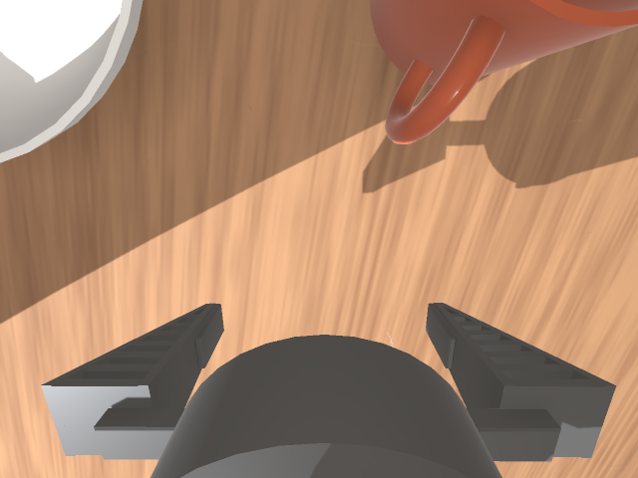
Query: In the gripper's camera frame: up or down to point at point (269, 189)?
Result: Up
Query: Point (610, 341): left or right of the hand?
Result: Right
Query: If the hand keeps moving straight where it points, how far until the fingertips are level with point (396, 258)? Give it in millimetres.
Result: 82mm
